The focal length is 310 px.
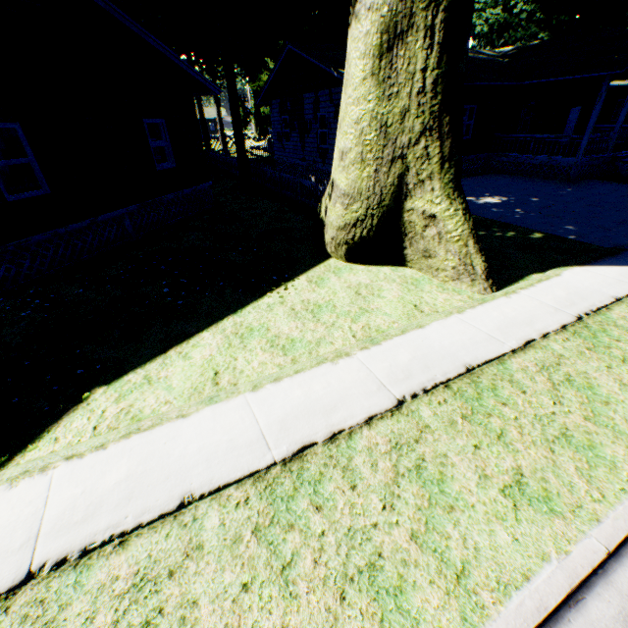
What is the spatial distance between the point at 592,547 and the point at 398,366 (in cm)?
260

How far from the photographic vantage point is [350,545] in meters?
2.77

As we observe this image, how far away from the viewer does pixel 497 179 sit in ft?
57.3

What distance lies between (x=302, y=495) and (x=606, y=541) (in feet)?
8.79

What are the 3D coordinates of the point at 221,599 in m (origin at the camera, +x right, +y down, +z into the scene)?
(-0.74, 2.26, 2.49)

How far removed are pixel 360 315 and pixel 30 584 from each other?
5.30 m

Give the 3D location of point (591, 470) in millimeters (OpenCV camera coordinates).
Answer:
(2855, 1612, 3234)

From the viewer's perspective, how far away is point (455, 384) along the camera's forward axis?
4.34 m

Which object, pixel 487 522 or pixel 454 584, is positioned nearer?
pixel 454 584

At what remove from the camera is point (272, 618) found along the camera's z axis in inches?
93.7

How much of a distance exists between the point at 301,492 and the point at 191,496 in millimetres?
1124

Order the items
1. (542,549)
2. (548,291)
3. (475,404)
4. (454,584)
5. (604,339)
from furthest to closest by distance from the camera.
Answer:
1. (548,291)
2. (604,339)
3. (475,404)
4. (542,549)
5. (454,584)

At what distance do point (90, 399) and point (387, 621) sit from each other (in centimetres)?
449

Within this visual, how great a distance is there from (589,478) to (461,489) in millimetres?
1305

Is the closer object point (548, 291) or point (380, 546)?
point (380, 546)

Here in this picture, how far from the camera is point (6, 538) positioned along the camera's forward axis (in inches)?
116

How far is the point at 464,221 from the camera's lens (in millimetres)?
6695

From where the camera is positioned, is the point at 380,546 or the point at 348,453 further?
the point at 348,453

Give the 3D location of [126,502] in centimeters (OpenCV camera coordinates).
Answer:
(-190, 191, 317)

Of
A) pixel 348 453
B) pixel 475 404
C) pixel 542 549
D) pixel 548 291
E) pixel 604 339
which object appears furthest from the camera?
pixel 548 291

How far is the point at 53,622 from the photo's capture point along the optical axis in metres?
2.42

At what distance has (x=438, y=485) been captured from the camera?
318 centimetres

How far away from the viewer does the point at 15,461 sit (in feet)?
12.3
